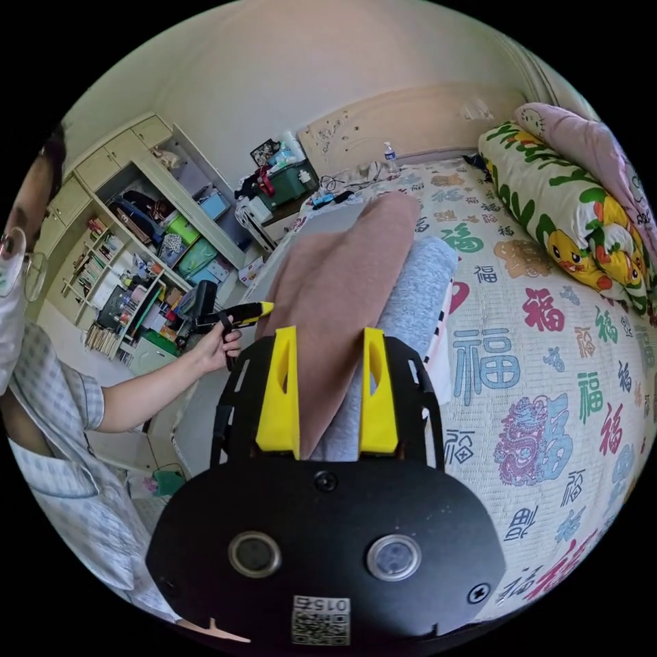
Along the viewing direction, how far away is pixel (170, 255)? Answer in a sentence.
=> The distance between the lens and pixel (170, 255) is 1788 millimetres.
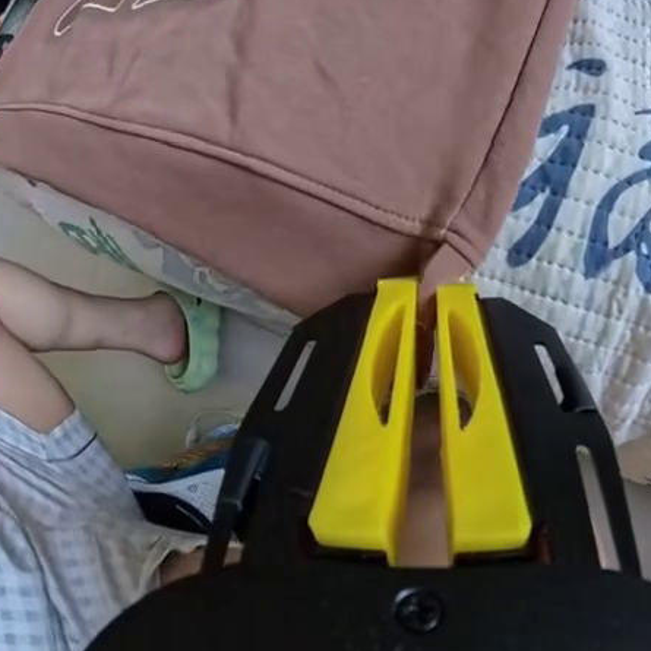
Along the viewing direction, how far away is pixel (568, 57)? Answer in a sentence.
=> The distance between the lens and pixel (568, 57) is 146 millimetres.
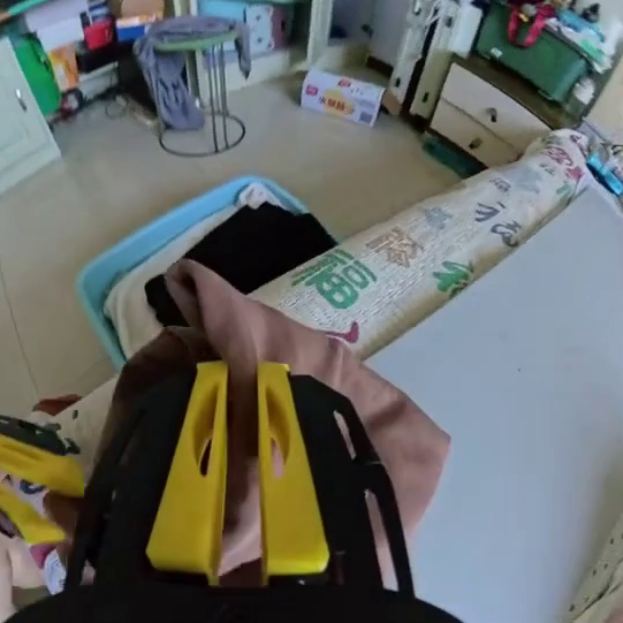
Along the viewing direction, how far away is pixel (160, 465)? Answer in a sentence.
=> The distance between the lens and pixel (160, 465) is 67 millimetres.
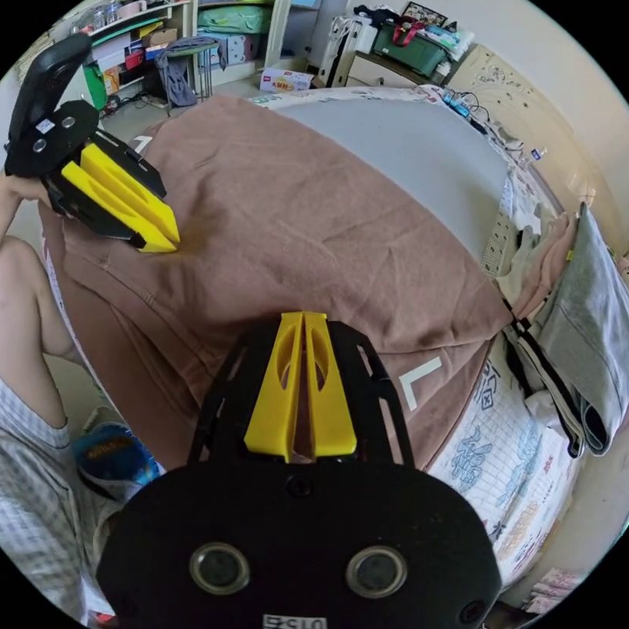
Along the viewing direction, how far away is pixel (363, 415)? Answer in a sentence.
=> The distance between the lens and pixel (363, 415) is 67 millimetres.
